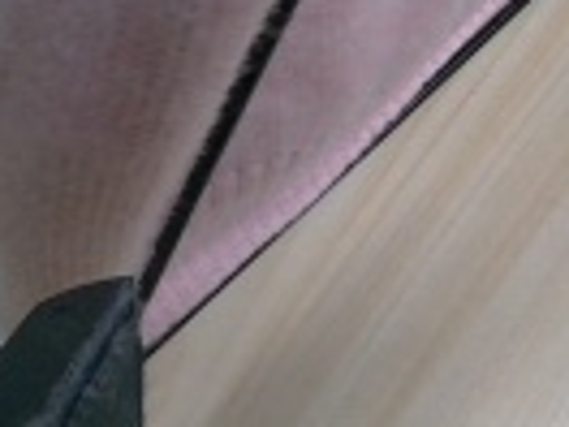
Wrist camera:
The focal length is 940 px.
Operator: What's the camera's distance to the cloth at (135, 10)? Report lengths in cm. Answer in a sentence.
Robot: The cloth at (135, 10) is at a depth of 9.0 centimetres.
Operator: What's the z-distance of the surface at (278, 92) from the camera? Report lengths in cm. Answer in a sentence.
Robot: From the viewpoint of this photo, the surface at (278, 92) is 19.0 centimetres away.
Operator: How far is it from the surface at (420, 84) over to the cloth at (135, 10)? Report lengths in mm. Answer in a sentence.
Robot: The distance of the surface at (420, 84) from the cloth at (135, 10) is about 148 millimetres.
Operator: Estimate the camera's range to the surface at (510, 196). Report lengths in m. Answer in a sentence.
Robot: The surface at (510, 196) appears at a camera distance of 0.221 metres.
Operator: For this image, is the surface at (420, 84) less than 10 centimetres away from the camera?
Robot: no
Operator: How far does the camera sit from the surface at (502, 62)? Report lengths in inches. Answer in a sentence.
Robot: The surface at (502, 62) has a depth from the camera of 9.4 inches.
